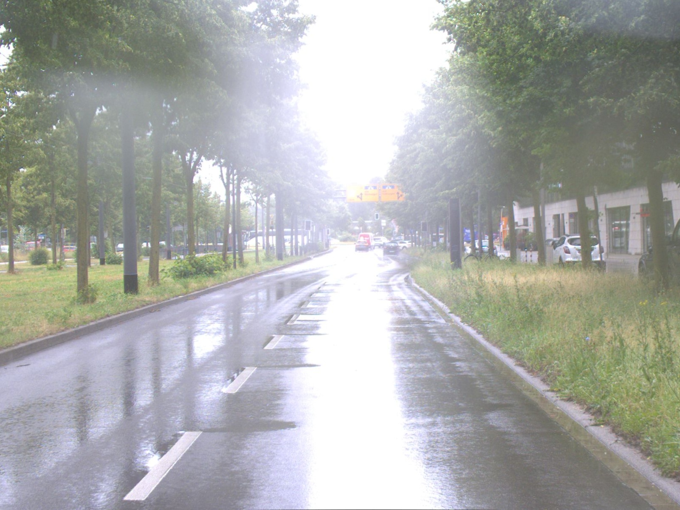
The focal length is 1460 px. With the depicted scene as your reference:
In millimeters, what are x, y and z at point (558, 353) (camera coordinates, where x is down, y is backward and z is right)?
(1089, -16170, 2426)

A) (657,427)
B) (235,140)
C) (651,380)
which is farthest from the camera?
(235,140)

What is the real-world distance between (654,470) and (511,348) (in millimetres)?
10269

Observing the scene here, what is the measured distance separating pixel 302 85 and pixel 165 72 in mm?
9477

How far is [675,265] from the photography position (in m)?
29.8

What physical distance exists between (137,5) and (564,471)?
12.4 m

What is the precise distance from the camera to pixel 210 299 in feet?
120

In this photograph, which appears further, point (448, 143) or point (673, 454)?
point (448, 143)

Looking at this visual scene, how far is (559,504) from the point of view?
834 centimetres

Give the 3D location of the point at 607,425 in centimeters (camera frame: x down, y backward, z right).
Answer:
(131, -1124, 207)

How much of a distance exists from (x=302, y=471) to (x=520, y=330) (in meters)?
11.9

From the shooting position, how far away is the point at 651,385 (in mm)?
12055

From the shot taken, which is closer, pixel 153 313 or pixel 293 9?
pixel 153 313

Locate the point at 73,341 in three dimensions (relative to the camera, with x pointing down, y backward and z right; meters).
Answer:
(1.22, -20.88, -3.81)

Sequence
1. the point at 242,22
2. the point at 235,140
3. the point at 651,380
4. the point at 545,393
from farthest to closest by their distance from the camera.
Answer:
the point at 235,140, the point at 242,22, the point at 545,393, the point at 651,380

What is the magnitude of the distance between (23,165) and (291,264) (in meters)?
15.2

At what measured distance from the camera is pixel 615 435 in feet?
36.2

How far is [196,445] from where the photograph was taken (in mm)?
10774

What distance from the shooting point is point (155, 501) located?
8449mm

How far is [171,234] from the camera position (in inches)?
1573

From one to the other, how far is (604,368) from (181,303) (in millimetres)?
19443

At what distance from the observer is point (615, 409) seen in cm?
1138
